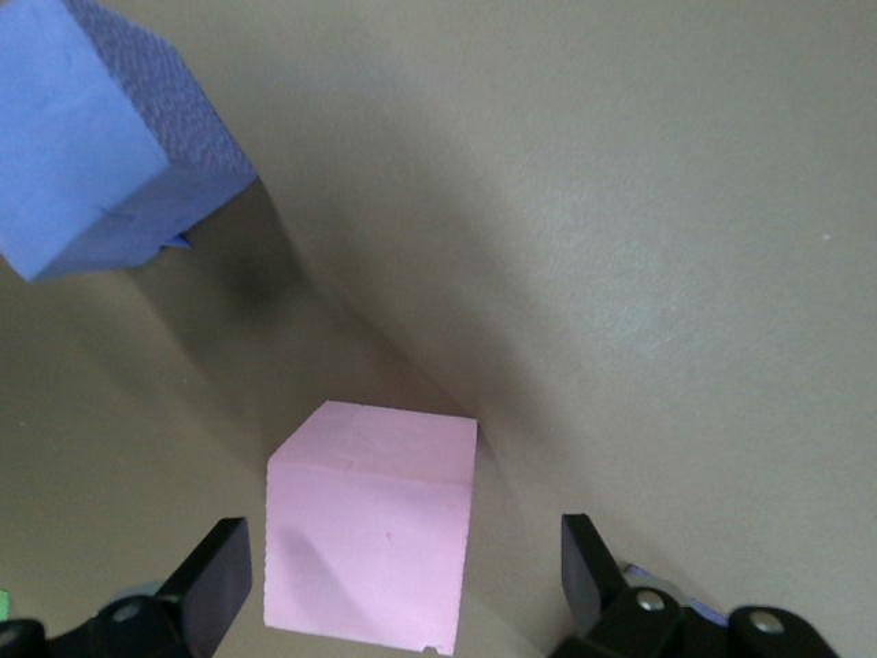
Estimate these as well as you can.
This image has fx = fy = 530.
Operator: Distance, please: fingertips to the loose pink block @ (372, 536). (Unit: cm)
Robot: 1.2 cm
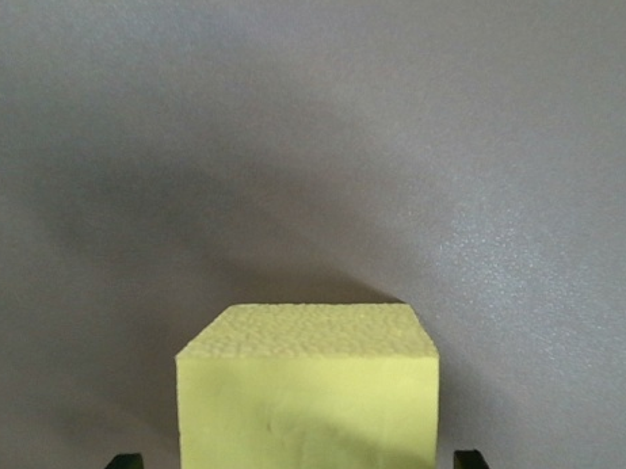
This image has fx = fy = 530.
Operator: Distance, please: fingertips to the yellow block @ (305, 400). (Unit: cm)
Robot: 5.8 cm
